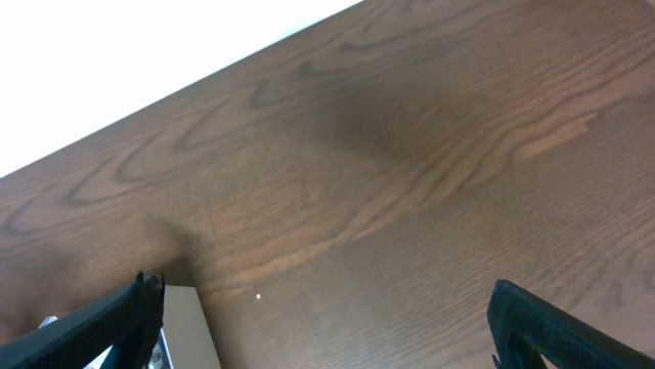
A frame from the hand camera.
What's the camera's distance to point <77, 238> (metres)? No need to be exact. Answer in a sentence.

Point <77, 238> sits 0.49 m from the camera.

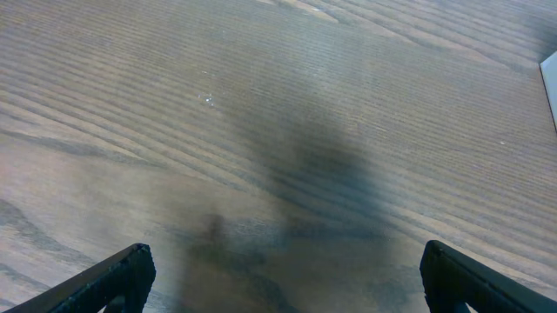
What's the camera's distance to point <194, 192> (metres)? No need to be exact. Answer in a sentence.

Point <194, 192> sits 0.18 m from the camera.

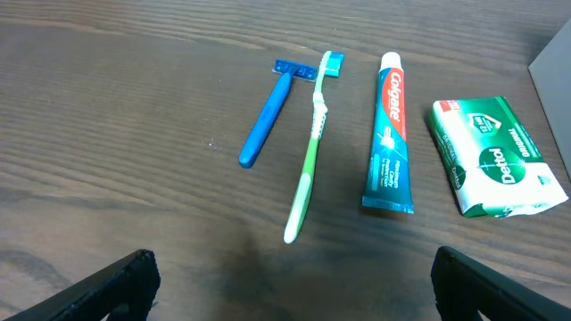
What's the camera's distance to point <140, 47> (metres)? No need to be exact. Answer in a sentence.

Point <140, 47> sits 0.30 m from the camera.

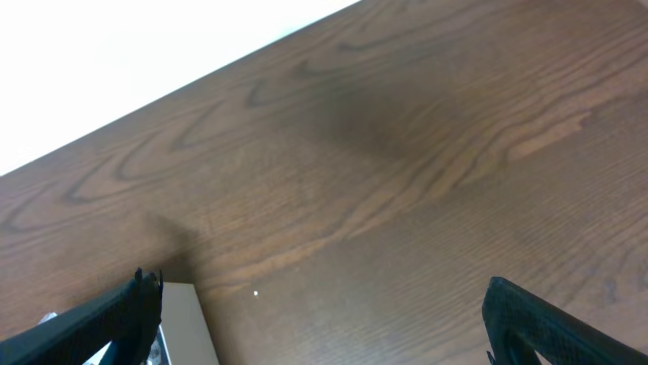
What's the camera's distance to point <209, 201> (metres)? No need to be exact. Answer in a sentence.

Point <209, 201> sits 0.47 m from the camera.

